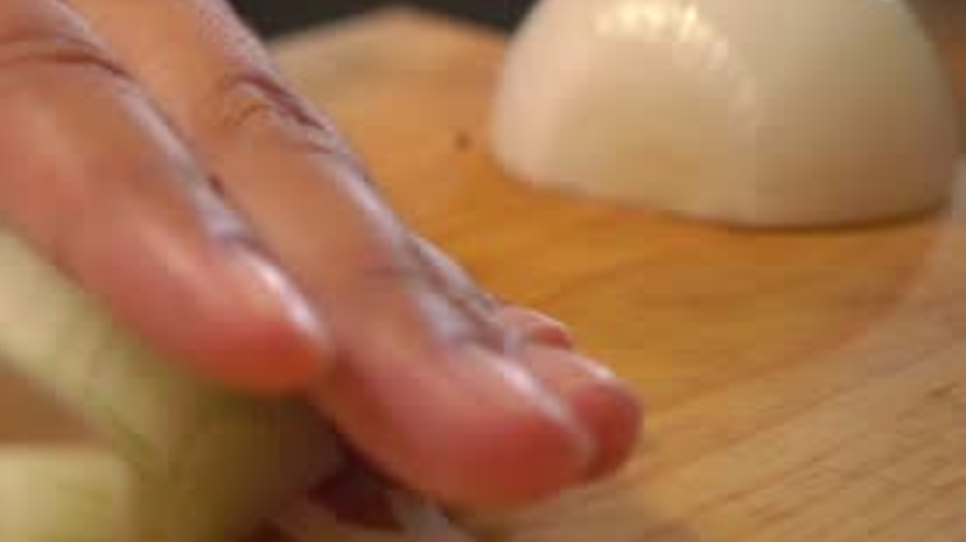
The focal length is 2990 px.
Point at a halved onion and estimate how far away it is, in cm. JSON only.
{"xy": [726, 78], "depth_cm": 52.7}
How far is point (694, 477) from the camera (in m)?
0.425
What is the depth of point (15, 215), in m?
0.398
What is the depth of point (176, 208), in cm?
37.4
